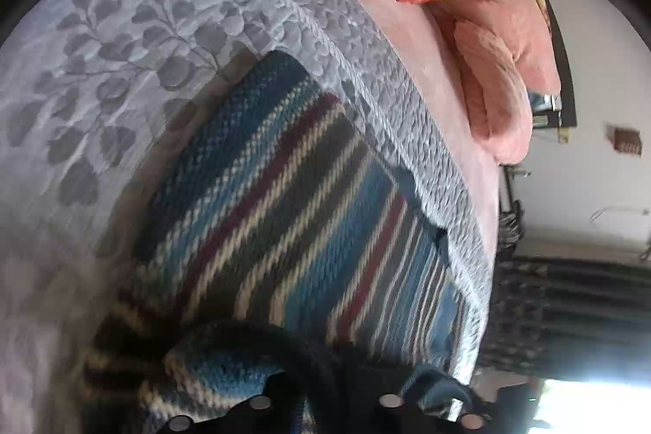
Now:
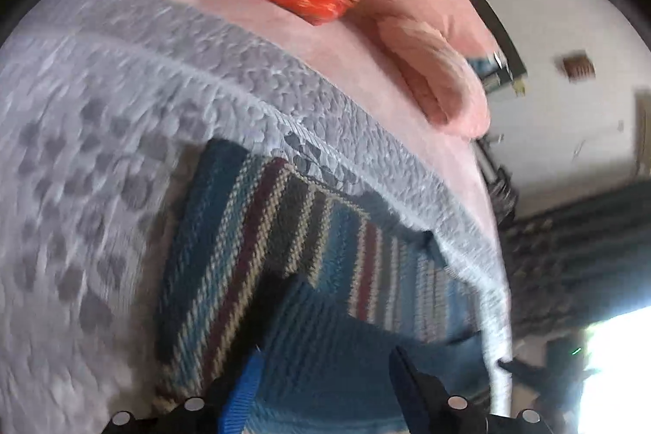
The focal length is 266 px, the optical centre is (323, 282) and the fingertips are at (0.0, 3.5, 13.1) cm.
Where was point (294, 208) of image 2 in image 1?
[334, 148]
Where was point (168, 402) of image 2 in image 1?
[130, 312]
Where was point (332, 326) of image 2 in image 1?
[337, 281]
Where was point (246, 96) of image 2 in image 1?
[317, 31]
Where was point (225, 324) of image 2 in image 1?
[225, 239]
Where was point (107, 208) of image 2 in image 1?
[137, 80]
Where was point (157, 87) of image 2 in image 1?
out of view
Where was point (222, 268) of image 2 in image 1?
[242, 176]
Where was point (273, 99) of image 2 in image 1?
[341, 44]
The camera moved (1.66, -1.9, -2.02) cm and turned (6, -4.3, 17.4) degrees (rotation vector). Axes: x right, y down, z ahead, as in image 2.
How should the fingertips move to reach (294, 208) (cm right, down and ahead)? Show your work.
Match in image 1: (334, 148)
Lens distortion: too large to triangulate
Depth by eye ≈ 20.5 cm
Right of the camera = (x − centre x) × depth / focal length = (294 − 323) × 20.5 / 266 = -2.2 cm
Down from the camera = (y − centre y) × depth / focal length = (208 − 282) × 20.5 / 266 = -5.7 cm
Offset = (right, down, depth) − fingertips = (-2.2, -5.7, 20.5) − (0.0, 3.5, 13.1) = (-2.2, -9.2, 7.4) cm
Between the fingers? no
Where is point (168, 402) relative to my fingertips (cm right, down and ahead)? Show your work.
Match in image 1: (130, 312)
Lens distortion: too large to triangulate
Depth by eye ≈ 12.3 cm
Right of the camera ≈ -8.9 cm
Down from the camera ≈ 6.9 cm
Offset = (right, down, depth) − fingertips = (-8.9, 6.9, 12.3) − (0.0, 3.5, 13.1) = (-8.9, 3.4, -0.8) cm
Between the fingers? no
